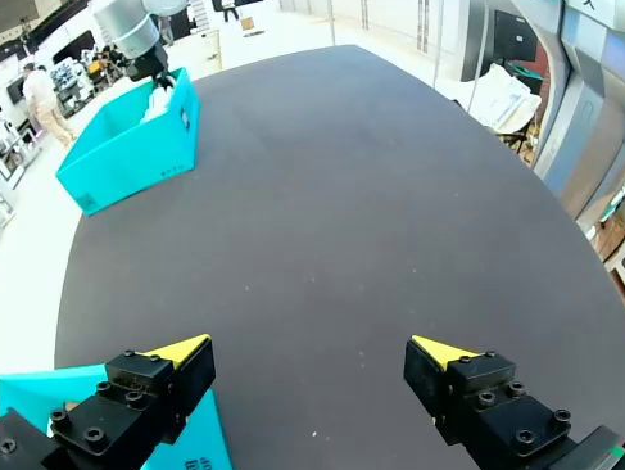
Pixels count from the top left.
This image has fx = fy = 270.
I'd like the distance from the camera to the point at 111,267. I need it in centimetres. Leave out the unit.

37.7

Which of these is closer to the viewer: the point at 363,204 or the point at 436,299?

point at 436,299

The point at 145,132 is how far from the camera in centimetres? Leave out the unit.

39.9

